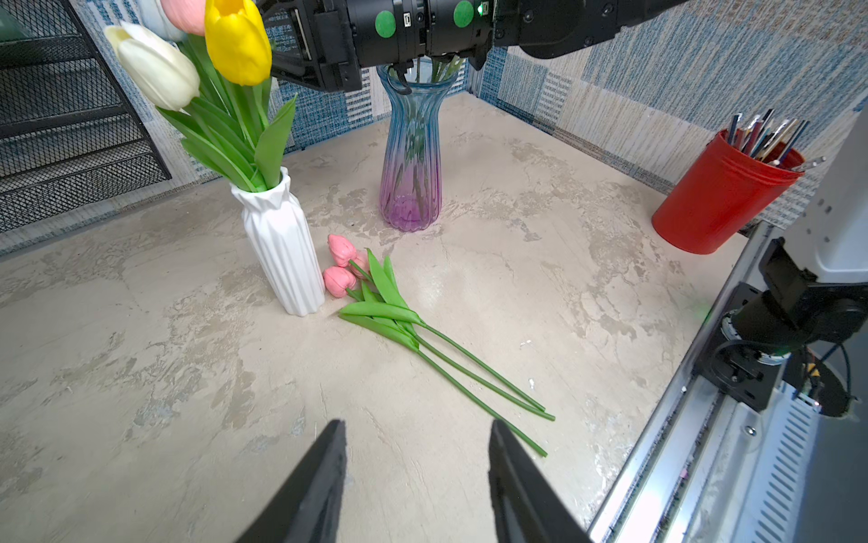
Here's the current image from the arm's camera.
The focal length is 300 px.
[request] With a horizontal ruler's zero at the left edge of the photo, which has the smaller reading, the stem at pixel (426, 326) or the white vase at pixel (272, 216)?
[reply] The white vase
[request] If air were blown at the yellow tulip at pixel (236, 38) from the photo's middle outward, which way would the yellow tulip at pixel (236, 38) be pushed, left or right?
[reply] Left
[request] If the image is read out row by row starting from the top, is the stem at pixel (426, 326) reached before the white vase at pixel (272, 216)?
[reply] No
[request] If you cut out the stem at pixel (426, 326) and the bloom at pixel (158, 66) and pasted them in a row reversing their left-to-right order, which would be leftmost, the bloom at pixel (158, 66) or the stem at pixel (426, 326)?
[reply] The stem
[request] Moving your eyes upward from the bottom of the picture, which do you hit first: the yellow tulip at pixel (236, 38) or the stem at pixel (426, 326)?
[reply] The stem
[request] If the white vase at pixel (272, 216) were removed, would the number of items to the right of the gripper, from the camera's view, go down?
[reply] No
